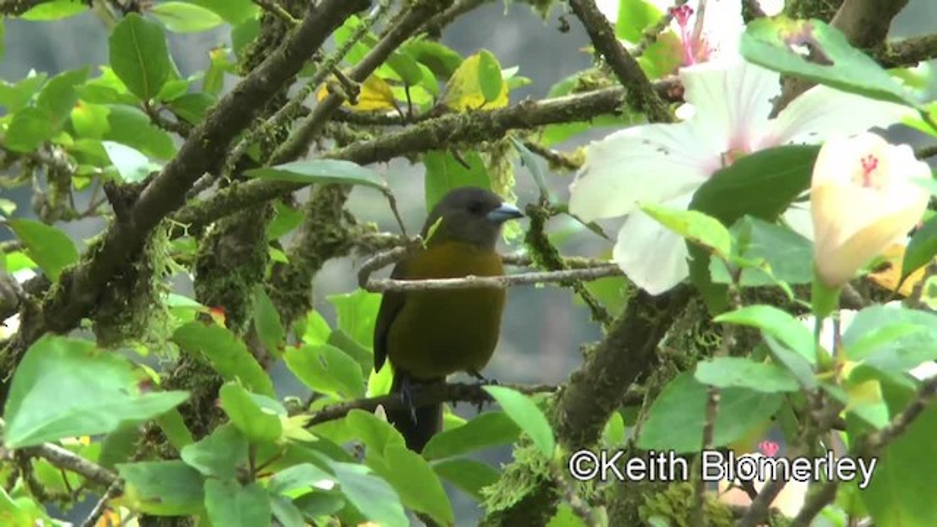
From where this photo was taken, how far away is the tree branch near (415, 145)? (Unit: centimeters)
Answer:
Maybe 137.8 cm.
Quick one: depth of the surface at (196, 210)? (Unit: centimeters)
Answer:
132.2 cm or so.
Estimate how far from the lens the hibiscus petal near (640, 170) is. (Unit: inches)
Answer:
Approximately 39.2 in.
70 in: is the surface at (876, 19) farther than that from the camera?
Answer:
no
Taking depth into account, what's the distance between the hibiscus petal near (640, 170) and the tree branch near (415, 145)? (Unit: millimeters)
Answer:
approx 400 mm
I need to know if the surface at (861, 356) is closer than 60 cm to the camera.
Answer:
no
